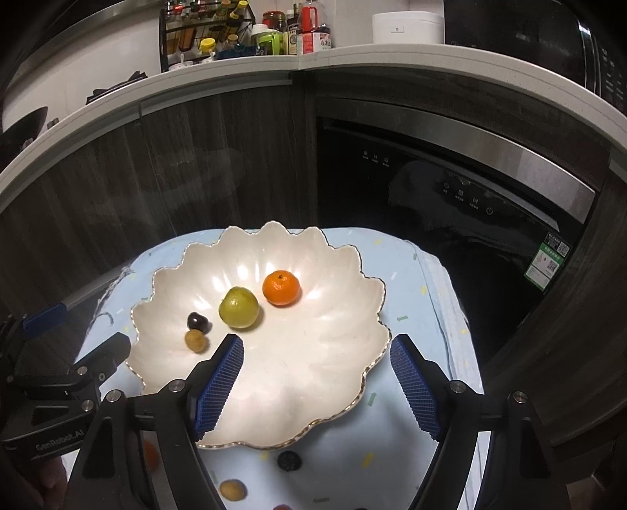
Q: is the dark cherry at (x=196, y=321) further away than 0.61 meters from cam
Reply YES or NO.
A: NO.
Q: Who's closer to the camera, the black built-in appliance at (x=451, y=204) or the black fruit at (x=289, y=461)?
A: The black fruit.
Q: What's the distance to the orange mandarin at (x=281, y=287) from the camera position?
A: 0.288 meters.
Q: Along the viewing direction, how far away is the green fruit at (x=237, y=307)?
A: 0.255 meters.
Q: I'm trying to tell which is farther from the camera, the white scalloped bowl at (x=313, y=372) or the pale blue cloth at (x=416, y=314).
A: The pale blue cloth.
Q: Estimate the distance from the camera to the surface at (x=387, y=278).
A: 0.332 meters.
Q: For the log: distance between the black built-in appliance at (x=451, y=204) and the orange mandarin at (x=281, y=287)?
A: 0.298 meters.
